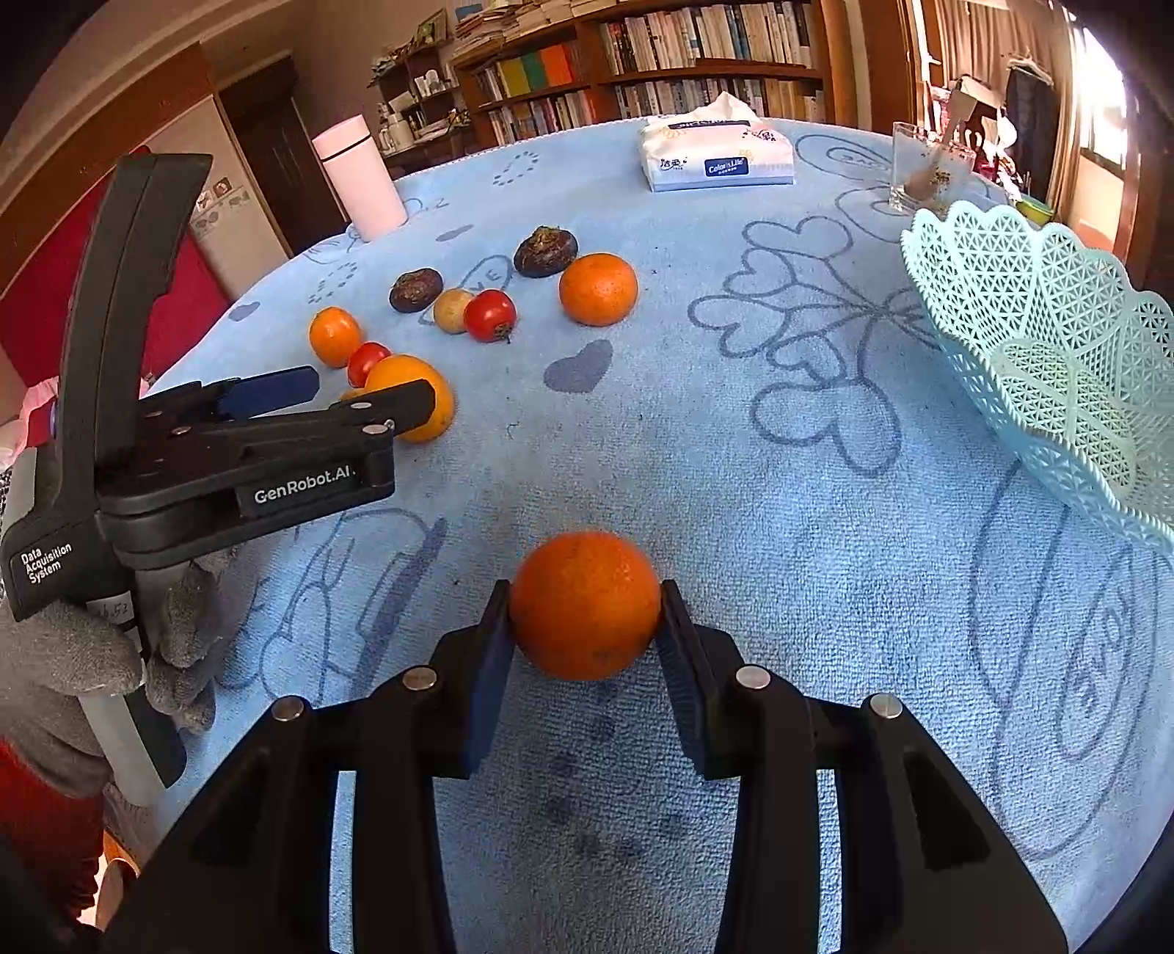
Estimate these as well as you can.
Does the orange at pixel (585, 597) fit in 0.7 inches of space side to side?
no

So how far is the pink bottle at pixel (348, 153) from the orange at pixel (585, 597)?
20.6 inches

Between the orange at pixel (585, 597) and the tissue pack, what's closest to the camera?
the orange

what is distance of the pink bottle to the camera
13.7 inches

